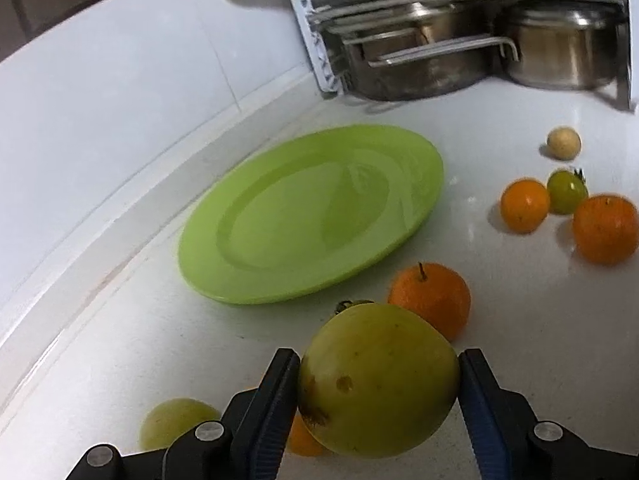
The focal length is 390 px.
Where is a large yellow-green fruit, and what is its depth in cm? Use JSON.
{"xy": [380, 378], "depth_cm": 9.8}
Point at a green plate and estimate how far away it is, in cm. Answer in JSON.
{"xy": [320, 206], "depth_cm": 31.0}
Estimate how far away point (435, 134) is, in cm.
36.3
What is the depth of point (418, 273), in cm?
18.5
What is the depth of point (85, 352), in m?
0.26
